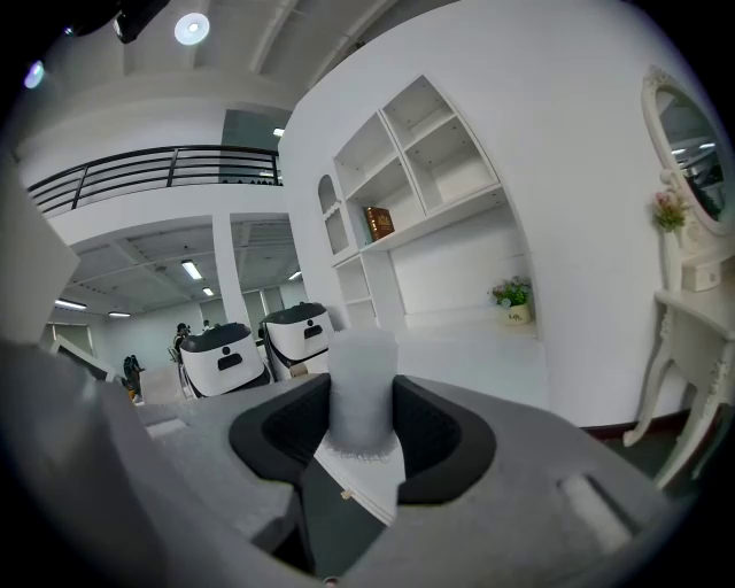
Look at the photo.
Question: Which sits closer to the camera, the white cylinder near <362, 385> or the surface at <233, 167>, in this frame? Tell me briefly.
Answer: That's the white cylinder near <362, 385>.

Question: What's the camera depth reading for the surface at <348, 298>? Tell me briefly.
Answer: The camera is 44.8 inches from the surface at <348, 298>.

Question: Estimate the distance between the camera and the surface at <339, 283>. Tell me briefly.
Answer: It's roughly 43.8 inches from the lens.

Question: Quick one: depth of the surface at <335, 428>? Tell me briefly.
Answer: The camera is 3.8 inches from the surface at <335, 428>.

